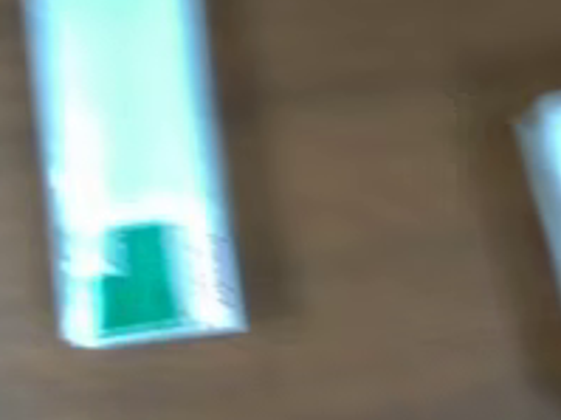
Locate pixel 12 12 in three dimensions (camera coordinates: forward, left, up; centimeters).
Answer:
(32.4, 9.8, 7.2)

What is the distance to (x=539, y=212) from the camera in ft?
1.028

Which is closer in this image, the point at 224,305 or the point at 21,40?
the point at 224,305

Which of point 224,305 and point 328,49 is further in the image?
point 328,49

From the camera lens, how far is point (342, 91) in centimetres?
31.8

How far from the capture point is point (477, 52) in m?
0.319

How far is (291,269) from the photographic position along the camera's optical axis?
1.028 feet

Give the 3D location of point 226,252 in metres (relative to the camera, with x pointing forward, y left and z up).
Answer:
(0.314, 0.019, -0.014)

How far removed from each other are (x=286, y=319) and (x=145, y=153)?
7.3 cm

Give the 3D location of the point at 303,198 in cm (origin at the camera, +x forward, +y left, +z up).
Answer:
(31.5, -0.7, 0.4)

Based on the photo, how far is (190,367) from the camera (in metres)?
0.311

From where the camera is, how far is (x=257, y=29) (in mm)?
321

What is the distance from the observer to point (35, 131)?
31.9 centimetres

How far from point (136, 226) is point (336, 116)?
80mm

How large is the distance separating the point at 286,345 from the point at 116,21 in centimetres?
12.2

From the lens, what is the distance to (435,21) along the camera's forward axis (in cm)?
32.0

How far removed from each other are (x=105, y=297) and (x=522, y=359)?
13.6cm

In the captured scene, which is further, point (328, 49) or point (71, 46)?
point (328, 49)

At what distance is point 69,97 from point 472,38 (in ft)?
0.458

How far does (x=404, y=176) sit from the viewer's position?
0.315 meters

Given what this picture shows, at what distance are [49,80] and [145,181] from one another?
0.048 metres
